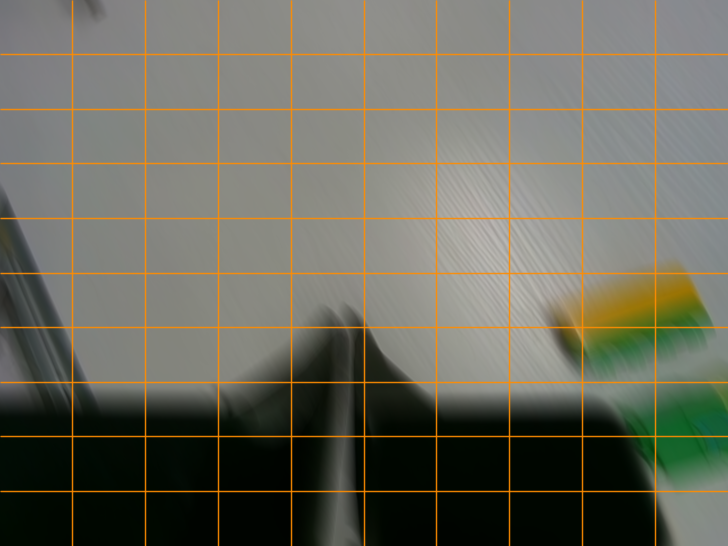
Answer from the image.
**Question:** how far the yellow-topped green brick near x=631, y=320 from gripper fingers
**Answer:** About 16.7 cm.

